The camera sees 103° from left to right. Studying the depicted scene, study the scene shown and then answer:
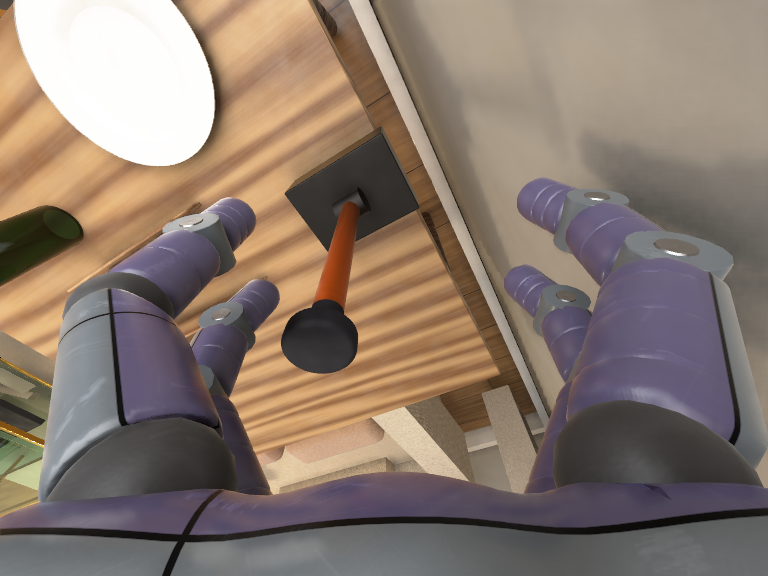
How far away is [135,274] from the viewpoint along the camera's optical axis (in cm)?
8.5

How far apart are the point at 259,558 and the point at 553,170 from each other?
0.680 feet

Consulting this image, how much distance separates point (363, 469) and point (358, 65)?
1.865 metres

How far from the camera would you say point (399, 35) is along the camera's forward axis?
61.9 centimetres

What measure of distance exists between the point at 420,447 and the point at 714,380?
1403 mm

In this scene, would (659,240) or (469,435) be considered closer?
(659,240)

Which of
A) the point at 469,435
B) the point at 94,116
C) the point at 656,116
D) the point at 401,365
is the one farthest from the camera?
the point at 469,435

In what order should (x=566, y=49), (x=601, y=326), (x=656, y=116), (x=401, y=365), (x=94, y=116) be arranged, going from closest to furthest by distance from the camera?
(x=601, y=326) → (x=656, y=116) → (x=566, y=49) → (x=94, y=116) → (x=401, y=365)

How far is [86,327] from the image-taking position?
2.45 inches

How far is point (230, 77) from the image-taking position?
35.9 cm

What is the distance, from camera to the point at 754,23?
57 mm

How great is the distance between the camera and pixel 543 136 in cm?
16.9

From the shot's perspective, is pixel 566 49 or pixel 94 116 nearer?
pixel 566 49

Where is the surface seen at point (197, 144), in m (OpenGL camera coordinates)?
(-0.237, 0.182, -0.387)

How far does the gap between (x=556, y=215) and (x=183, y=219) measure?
0.142 metres

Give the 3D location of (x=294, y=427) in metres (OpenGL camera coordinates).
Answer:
(-0.229, -0.357, -0.779)

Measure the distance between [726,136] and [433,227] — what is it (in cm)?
115.9

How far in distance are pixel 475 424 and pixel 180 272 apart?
8.315ft

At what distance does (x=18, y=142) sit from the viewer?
0.397m

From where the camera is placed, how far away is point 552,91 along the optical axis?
0.455 feet

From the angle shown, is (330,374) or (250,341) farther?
(330,374)

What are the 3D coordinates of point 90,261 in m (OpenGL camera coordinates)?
(-0.481, 0.043, -0.499)

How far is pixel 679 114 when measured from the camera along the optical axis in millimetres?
81
